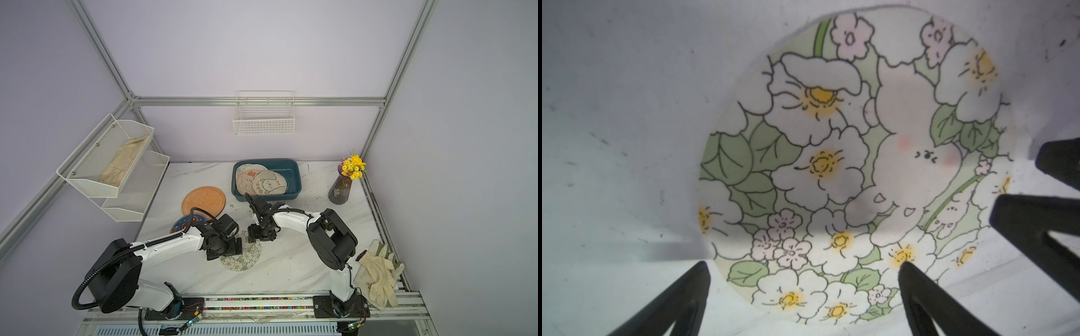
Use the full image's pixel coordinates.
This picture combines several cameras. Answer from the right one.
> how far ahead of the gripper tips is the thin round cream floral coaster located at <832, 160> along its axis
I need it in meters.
0.022
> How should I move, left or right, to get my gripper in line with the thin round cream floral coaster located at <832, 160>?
right
